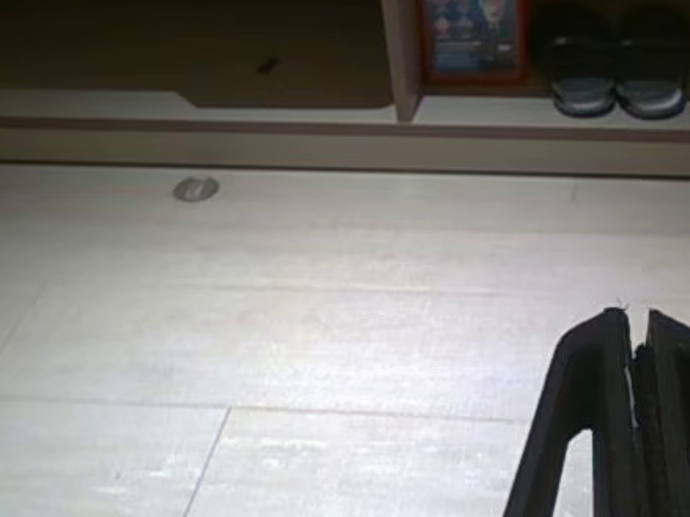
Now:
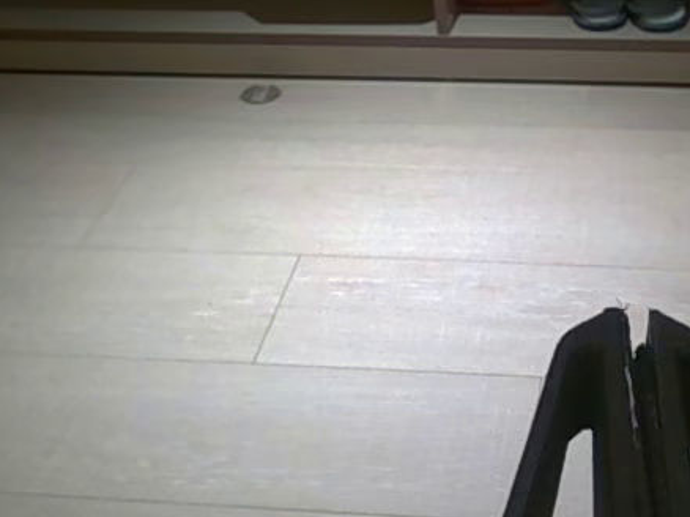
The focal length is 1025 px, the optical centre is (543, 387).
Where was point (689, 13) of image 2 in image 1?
[686, 96]
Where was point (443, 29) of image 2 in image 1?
[404, 115]
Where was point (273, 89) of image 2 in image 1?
[210, 182]
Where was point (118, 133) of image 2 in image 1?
[28, 240]
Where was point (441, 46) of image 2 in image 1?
[403, 135]
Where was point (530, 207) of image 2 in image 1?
[502, 341]
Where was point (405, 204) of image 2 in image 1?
[356, 336]
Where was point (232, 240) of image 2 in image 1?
[150, 386]
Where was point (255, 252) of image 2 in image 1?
[177, 404]
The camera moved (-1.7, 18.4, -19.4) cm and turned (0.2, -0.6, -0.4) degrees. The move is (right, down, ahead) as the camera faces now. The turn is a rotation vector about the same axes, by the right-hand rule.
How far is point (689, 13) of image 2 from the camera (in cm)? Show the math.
Same point in image 1: (686, 96)
Lens distortion: small
With the camera's turn undone = (686, 96) rotated by (-0.2, 0.6, 0.4) degrees = (699, 100)
Shift in y = 100 - 13 = 87 px
Pixels from centre = 100 - 387 = -287 px
Depth = (focal length · move down - pixels from centre · move ahead) / shift = (1025 · 18.4 - (-287) · (-19.4)) / 87 = (18860 - 5567.8) / 87 = 13292.2 / 87 = 152.8 cm
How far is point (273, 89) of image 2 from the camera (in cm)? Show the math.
Same point in image 1: (210, 182)
Lens distortion: small
With the camera's turn undone = (210, 182) rotated by (-0.2, 0.6, 0.4) degrees = (223, 184)
Shift in y = 184 - 89 = 95 px
Pixels from centre = 184 - 387 = -203 px
Depth = (focal length · move down - pixels from centre · move ahead) / shift = (1025 · 18.4 - (-203) · (-19.4)) / 95 = (18860 - 3938.2) / 95 = 14921.8 / 95 = 157.1 cm
